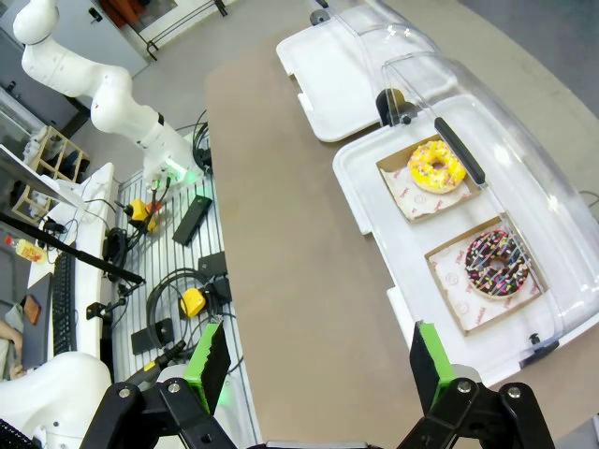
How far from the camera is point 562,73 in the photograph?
1095mm

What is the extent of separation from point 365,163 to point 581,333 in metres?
0.449

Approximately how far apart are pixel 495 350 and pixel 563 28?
1.504 m

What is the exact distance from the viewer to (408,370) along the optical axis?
1.401 feet

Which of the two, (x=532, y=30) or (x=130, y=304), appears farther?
(x=532, y=30)

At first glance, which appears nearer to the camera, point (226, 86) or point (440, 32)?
point (226, 86)

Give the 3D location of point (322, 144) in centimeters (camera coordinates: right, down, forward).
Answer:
(3.5, -17.3, 65.5)

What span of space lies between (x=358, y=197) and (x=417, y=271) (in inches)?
6.23

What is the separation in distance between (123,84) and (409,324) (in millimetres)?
870

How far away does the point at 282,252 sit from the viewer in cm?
58.9

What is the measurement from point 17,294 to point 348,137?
3.085m

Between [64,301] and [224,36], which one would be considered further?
[224,36]

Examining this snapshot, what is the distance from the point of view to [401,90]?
1.865 ft

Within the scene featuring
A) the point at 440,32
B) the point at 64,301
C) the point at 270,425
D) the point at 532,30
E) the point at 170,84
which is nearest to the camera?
the point at 270,425

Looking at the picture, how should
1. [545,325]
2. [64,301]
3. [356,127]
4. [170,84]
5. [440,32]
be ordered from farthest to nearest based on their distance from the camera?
[170,84], [440,32], [64,301], [356,127], [545,325]

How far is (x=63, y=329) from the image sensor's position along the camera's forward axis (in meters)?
0.830

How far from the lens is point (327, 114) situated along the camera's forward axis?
675mm

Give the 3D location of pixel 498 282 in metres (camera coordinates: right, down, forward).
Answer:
(0.251, 0.065, 0.389)

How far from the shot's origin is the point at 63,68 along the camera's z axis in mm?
623

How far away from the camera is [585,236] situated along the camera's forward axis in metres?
0.372

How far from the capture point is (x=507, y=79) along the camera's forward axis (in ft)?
3.959

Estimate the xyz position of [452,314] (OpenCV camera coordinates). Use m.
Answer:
(0.204, 0.114, 0.429)

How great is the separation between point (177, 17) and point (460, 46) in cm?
306.5
